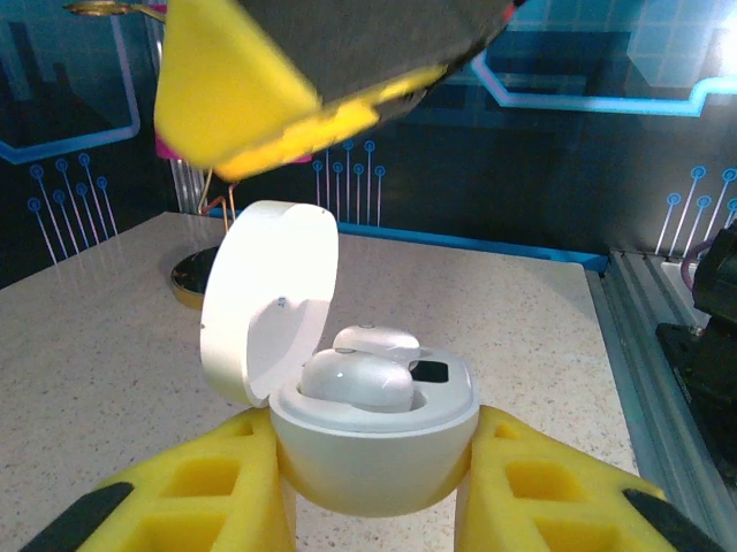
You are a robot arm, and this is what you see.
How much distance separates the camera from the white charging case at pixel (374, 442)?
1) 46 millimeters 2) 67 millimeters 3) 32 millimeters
2) 67 millimeters
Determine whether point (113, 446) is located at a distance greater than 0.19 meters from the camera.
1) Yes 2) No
1) Yes
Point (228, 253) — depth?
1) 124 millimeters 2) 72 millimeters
2) 72 millimeters
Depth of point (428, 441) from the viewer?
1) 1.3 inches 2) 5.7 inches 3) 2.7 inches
3) 2.7 inches
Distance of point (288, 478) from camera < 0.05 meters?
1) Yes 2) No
2) No
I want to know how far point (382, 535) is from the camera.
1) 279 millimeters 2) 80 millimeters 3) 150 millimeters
1) 279 millimeters
